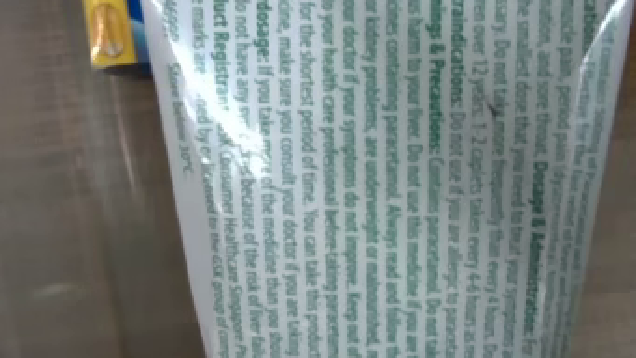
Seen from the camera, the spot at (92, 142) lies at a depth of 0.218 m.
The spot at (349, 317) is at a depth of 0.070 m.
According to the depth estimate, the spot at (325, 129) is 0.066 m from the camera.
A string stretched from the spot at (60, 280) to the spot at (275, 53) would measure 0.183 m.
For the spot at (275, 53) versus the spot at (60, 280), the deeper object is the spot at (60, 280).
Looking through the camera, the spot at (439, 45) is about 0.063 m away.
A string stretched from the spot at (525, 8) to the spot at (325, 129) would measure 0.024 m.
